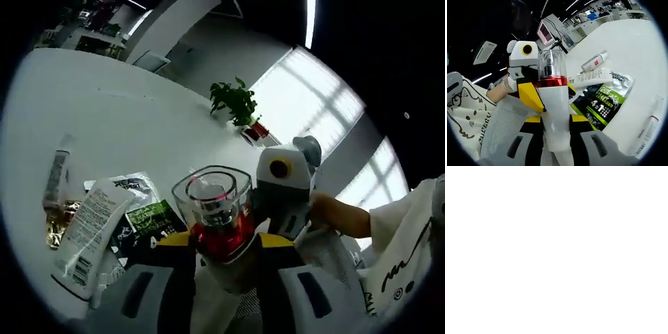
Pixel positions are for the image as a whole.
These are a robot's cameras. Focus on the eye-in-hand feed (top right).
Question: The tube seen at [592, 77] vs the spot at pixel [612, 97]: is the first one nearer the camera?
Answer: no

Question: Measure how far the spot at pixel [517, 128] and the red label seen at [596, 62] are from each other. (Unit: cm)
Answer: approx. 36.3 centimetres

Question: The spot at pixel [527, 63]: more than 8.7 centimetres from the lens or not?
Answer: yes

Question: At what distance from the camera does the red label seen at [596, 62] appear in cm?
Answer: approx. 21.5 centimetres

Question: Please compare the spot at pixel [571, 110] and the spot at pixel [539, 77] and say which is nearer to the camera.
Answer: the spot at pixel [539, 77]

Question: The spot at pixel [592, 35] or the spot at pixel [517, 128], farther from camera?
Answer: the spot at pixel [592, 35]

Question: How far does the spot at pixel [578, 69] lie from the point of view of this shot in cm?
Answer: approx. 30.2 centimetres

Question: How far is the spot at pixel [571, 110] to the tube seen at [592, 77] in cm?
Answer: approx. 10.5 centimetres

